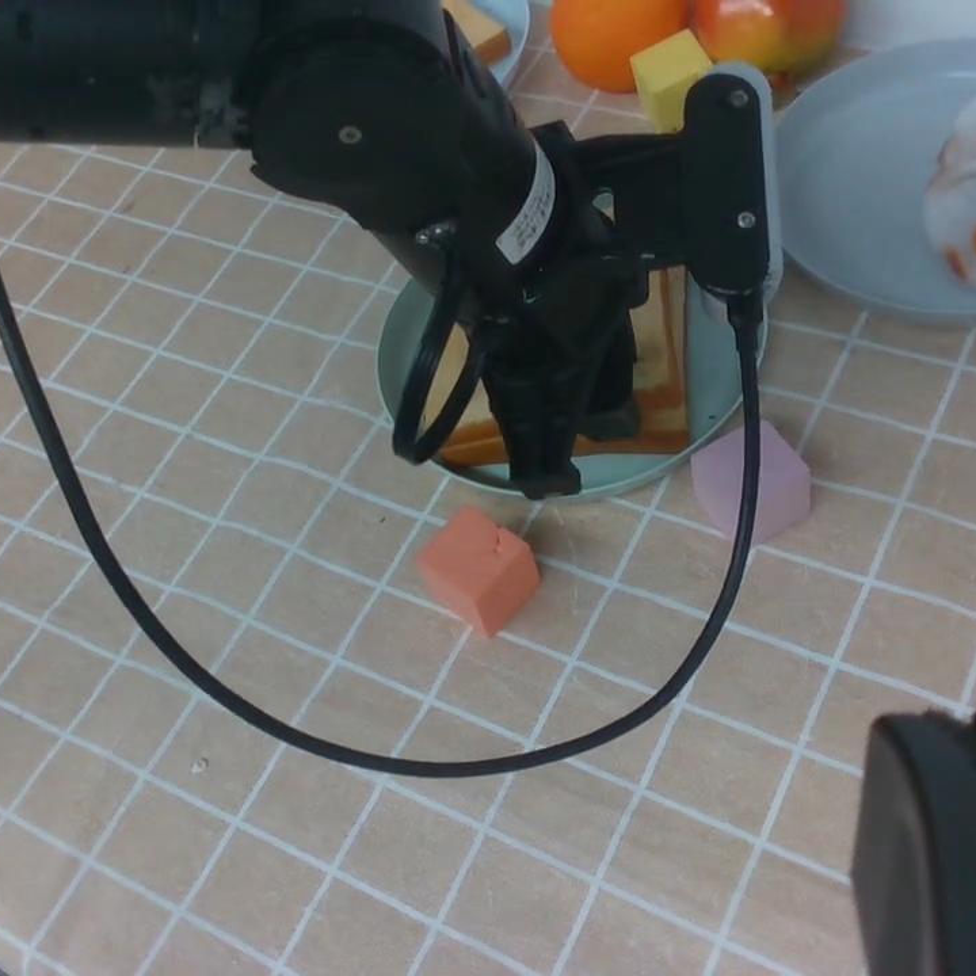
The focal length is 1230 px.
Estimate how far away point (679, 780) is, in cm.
47.8
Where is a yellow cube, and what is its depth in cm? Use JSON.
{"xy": [670, 65], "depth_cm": 65.2}
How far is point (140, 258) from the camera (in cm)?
71.5
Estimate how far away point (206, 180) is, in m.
0.740
